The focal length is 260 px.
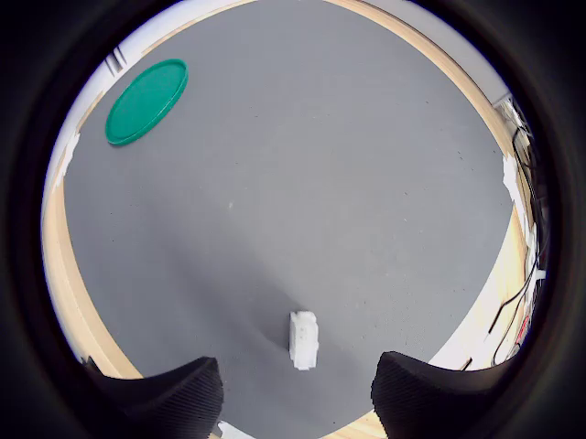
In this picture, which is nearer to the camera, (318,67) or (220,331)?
(220,331)

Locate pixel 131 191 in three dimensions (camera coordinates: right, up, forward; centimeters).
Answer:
(-10.3, 2.2, 12.7)

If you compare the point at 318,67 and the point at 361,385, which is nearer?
the point at 361,385

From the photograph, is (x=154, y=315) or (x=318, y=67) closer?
(x=154, y=315)

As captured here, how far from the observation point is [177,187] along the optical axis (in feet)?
0.424

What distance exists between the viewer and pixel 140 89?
0.433 feet

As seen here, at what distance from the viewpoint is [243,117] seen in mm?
136

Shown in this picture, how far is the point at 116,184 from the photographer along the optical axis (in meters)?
0.126

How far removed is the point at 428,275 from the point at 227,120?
15.2cm

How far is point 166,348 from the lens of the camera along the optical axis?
0.389 feet

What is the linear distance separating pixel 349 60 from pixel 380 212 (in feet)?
0.390

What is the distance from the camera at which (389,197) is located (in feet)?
0.448

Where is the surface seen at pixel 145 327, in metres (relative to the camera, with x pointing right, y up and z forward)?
(-0.095, -0.064, 0.119)

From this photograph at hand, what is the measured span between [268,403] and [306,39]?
26.6cm

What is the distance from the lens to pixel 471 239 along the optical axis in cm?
13.9

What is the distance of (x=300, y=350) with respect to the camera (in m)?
0.104

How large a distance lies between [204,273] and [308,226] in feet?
0.193

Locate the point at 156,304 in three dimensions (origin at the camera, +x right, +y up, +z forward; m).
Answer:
(-0.081, -0.045, 0.121)

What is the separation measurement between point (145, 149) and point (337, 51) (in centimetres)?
15.7

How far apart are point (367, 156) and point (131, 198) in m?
0.145

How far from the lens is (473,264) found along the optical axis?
13.7 cm
